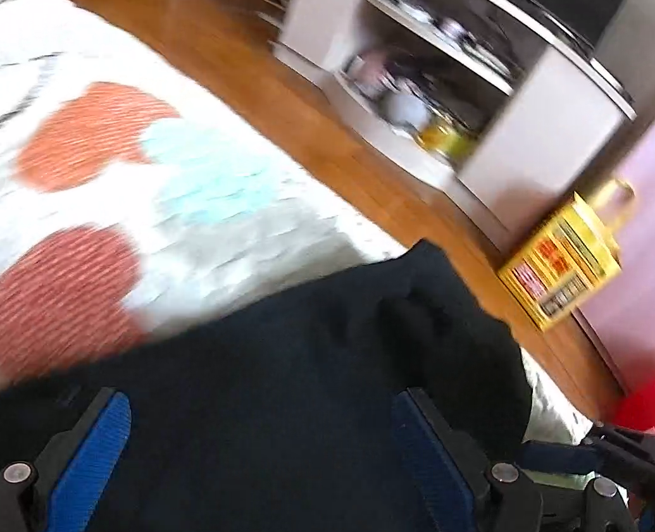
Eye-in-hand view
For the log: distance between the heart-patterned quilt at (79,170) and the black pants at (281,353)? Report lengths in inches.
5.9 in.
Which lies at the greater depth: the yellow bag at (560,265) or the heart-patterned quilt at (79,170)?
The yellow bag.
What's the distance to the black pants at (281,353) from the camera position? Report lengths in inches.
6.5 in.
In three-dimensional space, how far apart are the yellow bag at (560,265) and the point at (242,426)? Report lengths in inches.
45.2 in.
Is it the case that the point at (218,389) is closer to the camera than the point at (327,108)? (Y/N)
Y.
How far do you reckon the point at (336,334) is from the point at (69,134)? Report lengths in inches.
7.7 in.
